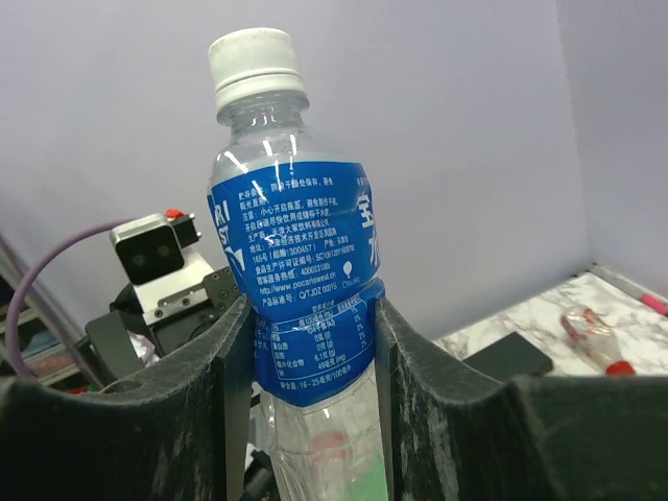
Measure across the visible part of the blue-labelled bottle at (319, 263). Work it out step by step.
Physical span ~ 5.1 cm
Opposite edges: (238, 283), (377, 249)
Span in the image = sqrt((377 - 238)**2 + (283 - 249)**2) = 143 px
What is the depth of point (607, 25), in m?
0.64
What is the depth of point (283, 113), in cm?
14.6
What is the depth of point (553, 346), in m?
0.76
